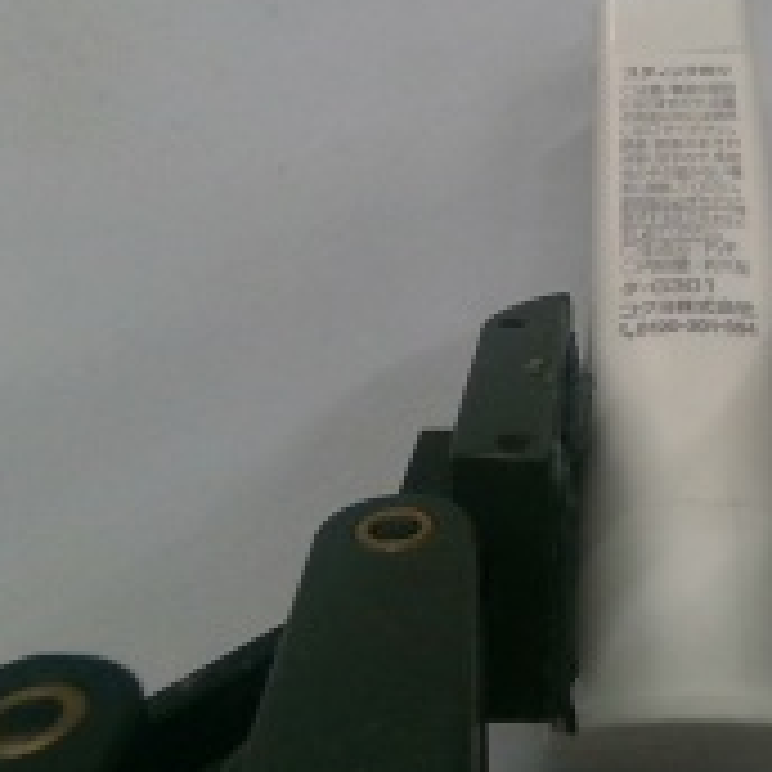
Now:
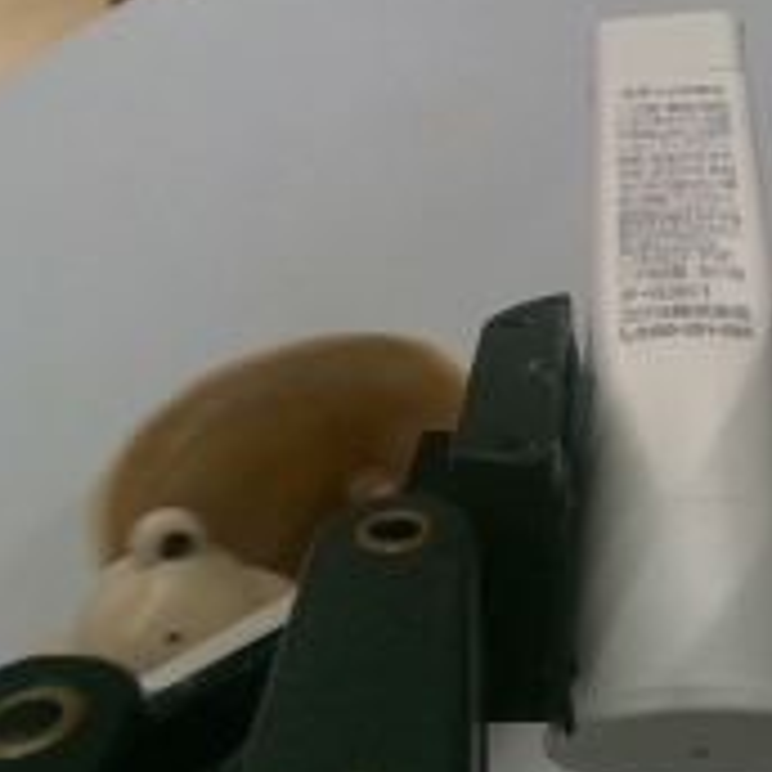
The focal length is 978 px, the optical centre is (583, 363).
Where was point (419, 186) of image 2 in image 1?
out of view
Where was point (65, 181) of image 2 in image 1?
out of view
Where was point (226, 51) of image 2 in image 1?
out of view
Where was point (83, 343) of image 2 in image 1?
out of view
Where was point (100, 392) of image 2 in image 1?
out of view
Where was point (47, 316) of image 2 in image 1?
out of view
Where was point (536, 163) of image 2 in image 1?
out of view
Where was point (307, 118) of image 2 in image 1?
out of view
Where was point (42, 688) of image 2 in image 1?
on the gripper
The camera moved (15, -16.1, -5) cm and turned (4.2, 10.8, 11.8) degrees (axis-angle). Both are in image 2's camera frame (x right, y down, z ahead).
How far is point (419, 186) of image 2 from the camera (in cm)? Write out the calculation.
In image 1: out of view, so can't triangulate
Depth ≈ 32.4 cm
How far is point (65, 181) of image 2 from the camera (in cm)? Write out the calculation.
In image 1: out of view, so can't triangulate
Depth ≈ 32.0 cm
